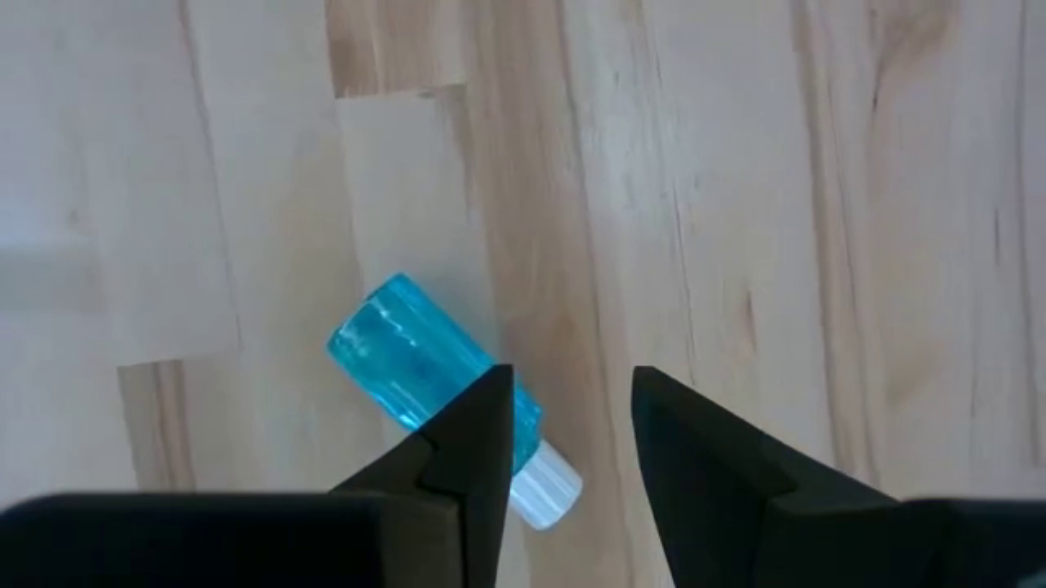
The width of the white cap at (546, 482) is 21 millimeters.
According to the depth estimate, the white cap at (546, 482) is 164 millimeters from the camera.
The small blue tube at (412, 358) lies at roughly 161 millimeters from the camera.
